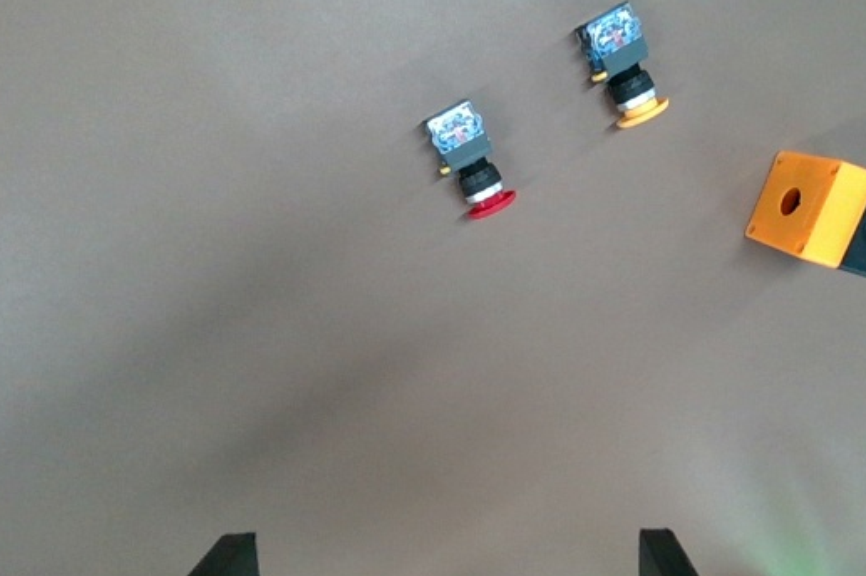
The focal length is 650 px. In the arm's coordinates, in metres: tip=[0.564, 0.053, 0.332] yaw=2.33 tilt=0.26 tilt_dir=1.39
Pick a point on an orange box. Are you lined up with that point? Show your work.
Orange box: at (826, 208)
Spot straight below the gripper: (400, 244)
Offset right in the image ≈ 0.293 m
Offset up in the image ≈ 0.029 m
Image right, in the arm's axes = (cos(yaw), sin(yaw)) = (cos(2.33), sin(2.33)) = (-0.688, 0.725)
Image up, in the arm's axes = (-sin(yaw), cos(yaw)) = (-0.725, -0.688)
Move = offset right × image right + offset up × image up = 0.293 × (-0.688, 0.725) + 0.029 × (-0.725, -0.688) = (-0.223, 0.192) m
Goal = tip + move = (0.564, 0.053) + (-0.223, 0.192) = (0.341, 0.245) m
Length of the move = √((-0.223)² + 0.192²) = 0.294 m
Lined up (within 0.02 m)? 0.294 ≥ 0.02, so no
